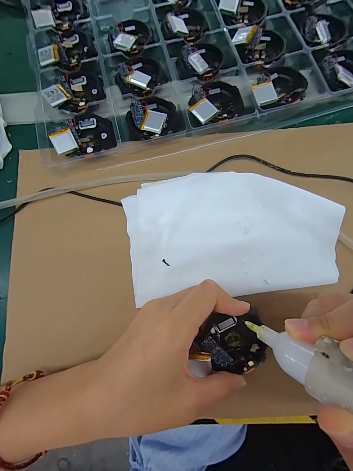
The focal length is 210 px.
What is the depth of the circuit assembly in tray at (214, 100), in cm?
21.9
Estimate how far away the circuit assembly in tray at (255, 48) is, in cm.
22.9
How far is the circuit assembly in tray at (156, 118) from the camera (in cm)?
21.9
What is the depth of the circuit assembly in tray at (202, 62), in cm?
22.8
